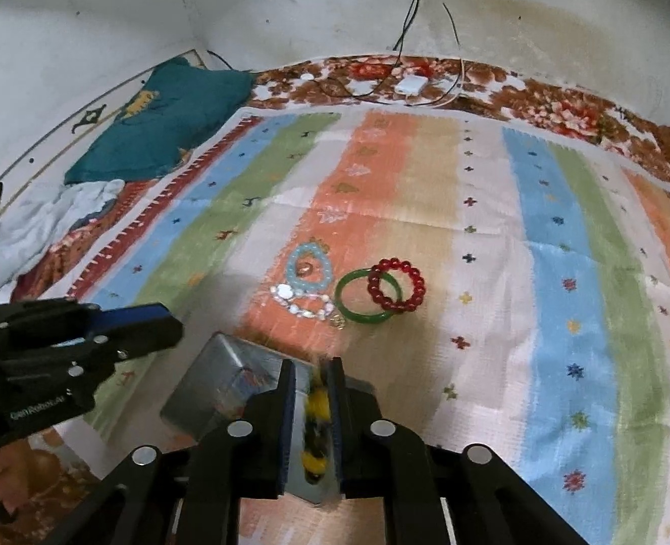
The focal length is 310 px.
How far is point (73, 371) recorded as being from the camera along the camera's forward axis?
0.084m

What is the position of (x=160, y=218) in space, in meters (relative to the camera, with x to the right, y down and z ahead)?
(-0.318, -0.106, 0.503)

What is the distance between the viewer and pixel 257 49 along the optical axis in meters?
0.967

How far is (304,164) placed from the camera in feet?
1.779

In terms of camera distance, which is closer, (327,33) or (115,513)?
(115,513)

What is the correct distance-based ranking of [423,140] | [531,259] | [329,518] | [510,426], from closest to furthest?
[329,518]
[510,426]
[531,259]
[423,140]

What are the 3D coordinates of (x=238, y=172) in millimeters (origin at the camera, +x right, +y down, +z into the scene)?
(-186, -199, 566)

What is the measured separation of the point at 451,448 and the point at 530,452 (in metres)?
0.076

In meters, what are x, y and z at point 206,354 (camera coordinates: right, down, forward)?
(-0.103, 0.065, 0.230)

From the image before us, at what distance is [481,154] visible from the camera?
0.511 metres

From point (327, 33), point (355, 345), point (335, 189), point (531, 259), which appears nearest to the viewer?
point (355, 345)

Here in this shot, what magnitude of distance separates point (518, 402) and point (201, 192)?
1.916 ft

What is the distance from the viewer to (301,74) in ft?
2.975

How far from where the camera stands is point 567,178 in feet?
1.465

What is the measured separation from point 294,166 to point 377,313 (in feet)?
1.141

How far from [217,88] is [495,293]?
3.109 ft

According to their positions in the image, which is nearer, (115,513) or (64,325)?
(115,513)

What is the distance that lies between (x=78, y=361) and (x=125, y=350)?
30mm

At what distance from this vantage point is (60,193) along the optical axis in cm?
56.2

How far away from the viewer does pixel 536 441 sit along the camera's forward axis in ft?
0.640

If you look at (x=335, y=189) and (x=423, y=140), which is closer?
(x=335, y=189)

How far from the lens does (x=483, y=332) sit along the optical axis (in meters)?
0.280

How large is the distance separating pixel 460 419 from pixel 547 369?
0.110 metres
